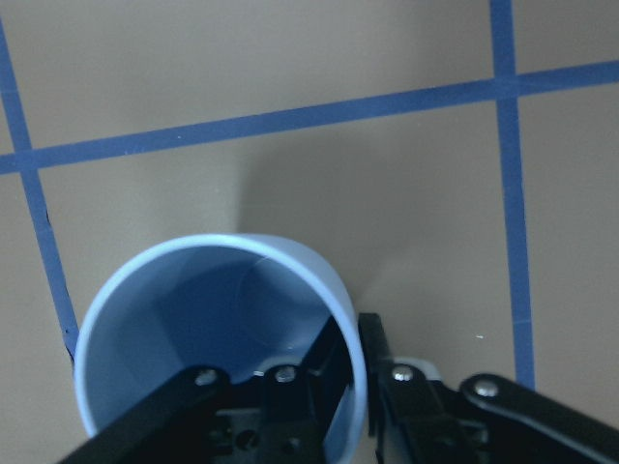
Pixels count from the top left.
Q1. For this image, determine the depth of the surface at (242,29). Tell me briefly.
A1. The distance between the lens and the surface at (242,29) is 0.211 m.

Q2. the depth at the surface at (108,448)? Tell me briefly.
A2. The range from the camera to the surface at (108,448) is 0.087 m.

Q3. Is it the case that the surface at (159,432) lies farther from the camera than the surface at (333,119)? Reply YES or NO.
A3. NO

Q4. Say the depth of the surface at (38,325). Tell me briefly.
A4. The surface at (38,325) sits 0.248 m from the camera.

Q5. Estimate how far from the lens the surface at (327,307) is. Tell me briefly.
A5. Measured from the camera, the surface at (327,307) is 0.220 m away.

